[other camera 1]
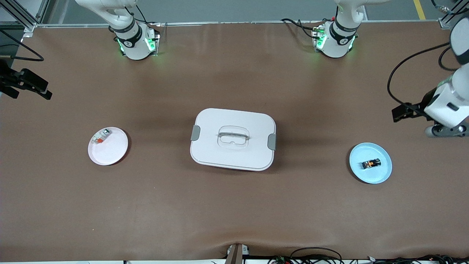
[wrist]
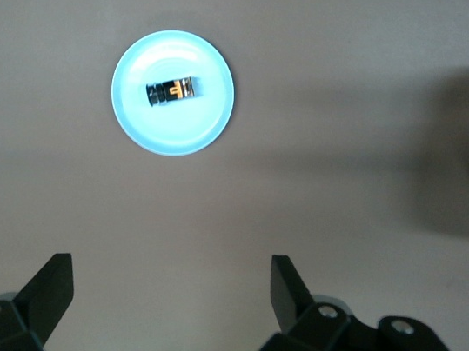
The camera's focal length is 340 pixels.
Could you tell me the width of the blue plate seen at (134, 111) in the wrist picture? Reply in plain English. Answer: The blue plate seen at (134, 111) in the wrist picture: about 18 centimetres.
